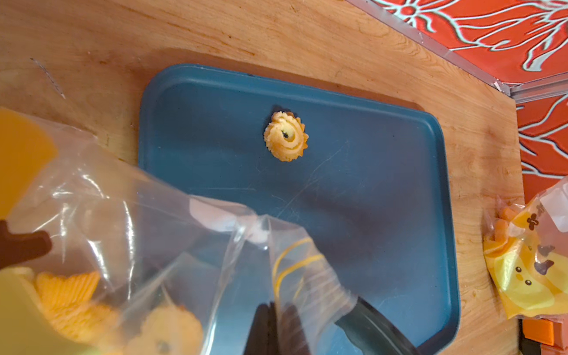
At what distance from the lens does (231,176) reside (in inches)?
8.58

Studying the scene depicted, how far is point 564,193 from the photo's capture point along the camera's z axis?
429mm

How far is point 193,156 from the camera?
0.661ft

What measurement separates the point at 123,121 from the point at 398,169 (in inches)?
11.47

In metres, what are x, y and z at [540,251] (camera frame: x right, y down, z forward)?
(0.375, 0.100, 0.440)

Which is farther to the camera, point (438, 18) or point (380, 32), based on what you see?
point (438, 18)

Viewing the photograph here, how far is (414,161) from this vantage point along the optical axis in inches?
14.55

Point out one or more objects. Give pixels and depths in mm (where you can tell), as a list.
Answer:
- blue tray [377,217]: 318 mm
- clear resealable bag [128,240]

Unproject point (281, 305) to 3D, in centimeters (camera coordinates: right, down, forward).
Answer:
(-0.1, 3.7, 9.3)

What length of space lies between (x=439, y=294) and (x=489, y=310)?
164 mm

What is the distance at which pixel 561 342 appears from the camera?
498mm

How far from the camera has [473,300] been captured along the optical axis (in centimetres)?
44.8

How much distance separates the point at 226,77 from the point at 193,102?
0.105 ft

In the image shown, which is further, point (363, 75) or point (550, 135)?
point (550, 135)

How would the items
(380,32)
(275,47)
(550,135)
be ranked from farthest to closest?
(550,135) > (380,32) > (275,47)

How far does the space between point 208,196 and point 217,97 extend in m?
0.07

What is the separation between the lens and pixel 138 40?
186mm

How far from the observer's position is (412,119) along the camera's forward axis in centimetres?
37.4
